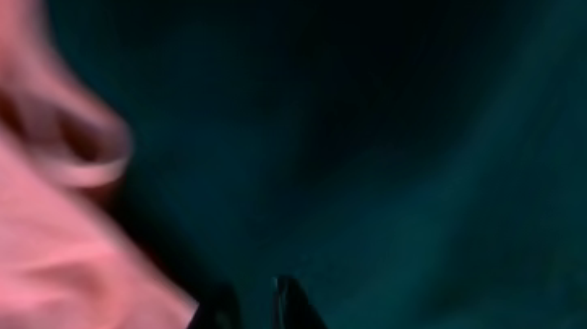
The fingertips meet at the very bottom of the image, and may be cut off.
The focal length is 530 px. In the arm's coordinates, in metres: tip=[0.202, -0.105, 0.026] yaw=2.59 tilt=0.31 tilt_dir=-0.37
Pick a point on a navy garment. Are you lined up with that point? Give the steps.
Navy garment: at (420, 39)
Going straight down, the gripper lands at: (302, 196)
Gap right in the picture ≈ 0.022 m
Gap up in the picture ≈ 0.043 m
Picture right, in the arm's axes = (cos(yaw), sin(yaw)) = (cos(2.59), sin(2.59)) = (-0.852, 0.524)
Picture up, in the arm's axes = (-sin(yaw), cos(yaw)) = (-0.524, -0.852)
Move = gap right · picture right + gap up · picture up = 0.022 · (-0.852, 0.524) + 0.043 · (-0.524, -0.852) = (-0.041, -0.025) m
Goal = tip + move = (0.202, -0.105) + (-0.041, -0.025) = (0.161, -0.130) m
Distance to move = √((-0.041)² + (-0.025)²) = 0.048 m
Lined up (within 0.02 m)? 0.048 ≥ 0.02, so no
